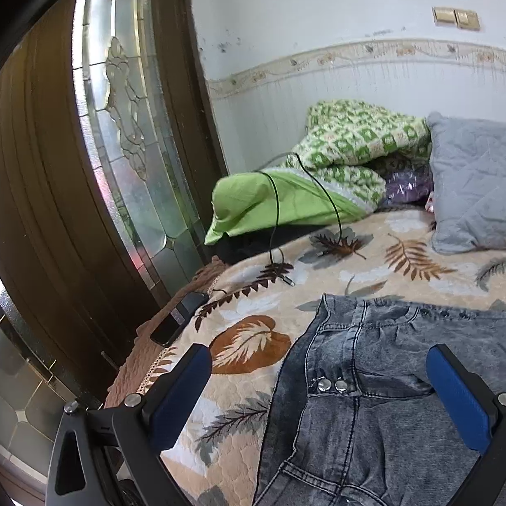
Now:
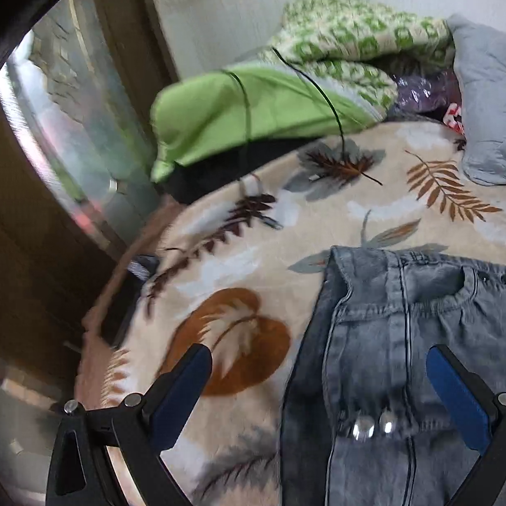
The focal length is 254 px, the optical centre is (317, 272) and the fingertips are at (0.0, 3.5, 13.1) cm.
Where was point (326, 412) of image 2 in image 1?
[305, 379]
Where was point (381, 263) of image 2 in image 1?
[353, 304]
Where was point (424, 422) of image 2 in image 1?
[367, 390]
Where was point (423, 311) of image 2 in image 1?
[371, 326]
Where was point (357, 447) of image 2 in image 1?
[321, 402]
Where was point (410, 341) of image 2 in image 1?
[357, 339]
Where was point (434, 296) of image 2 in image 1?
[380, 319]
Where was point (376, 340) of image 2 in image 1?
[339, 339]
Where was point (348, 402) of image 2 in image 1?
[317, 372]
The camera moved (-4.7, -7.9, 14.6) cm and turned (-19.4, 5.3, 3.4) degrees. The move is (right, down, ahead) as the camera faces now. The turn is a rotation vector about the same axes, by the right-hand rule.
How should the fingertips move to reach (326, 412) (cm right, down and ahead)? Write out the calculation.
In image 1: (305, 379)
Lens distortion: significant, but it mostly cancels in the depth
Corrected for the turn = (305, 379) rotated by (19.4, -5.3, -3.4) degrees = (286, 289)
Disparity in y = 289 - 412 = -123 px
Pixels from centre = 289 - 272 = 17 px
Depth = (focal length * move down - pixels from centre * move ahead) / disparity = (254 * (-7.9) - 17 * 14.6) / (-123) = (-2006.6 - 248.2) / (-123) = -2254.8 / (-123) = 18.3 cm
Right of the camera: about 0.7 cm
Down from the camera: about 11.2 cm
From the fingertips = (right, down, depth) - fingertips = (0.7, 11.2, 18.3) - (0.0, 3.5, 13.1) = (0.7, 7.7, 5.2) cm
Would the fingertips close on that exact spot? no
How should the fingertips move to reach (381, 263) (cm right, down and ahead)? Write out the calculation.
In image 1: (353, 304)
Lens distortion: small
Corrected for the turn = (353, 304) rotated by (19.4, -5.3, -3.4) degrees = (329, 216)
Disparity in x = 329 - 381 = -52 px
Pixels from centre = 329 - 317 = 12 px
Depth = (focal length * move right - pixels from centre * move ahead) / disparity = (254 * (-4.7) - 12 * 14.6) / (-52) = (-1193.8 - 175.2) / (-52) = -1369 / (-52) = 26.3 cm
Right of the camera: about 6.8 cm
Down from the camera: about -1.0 cm
From the fingertips = (right, down, depth) - fingertips = (6.8, -1.0, 26.3) - (0.0, 3.5, 13.1) = (6.8, -4.5, 13.2) cm
Would the fingertips close on that exact spot? no
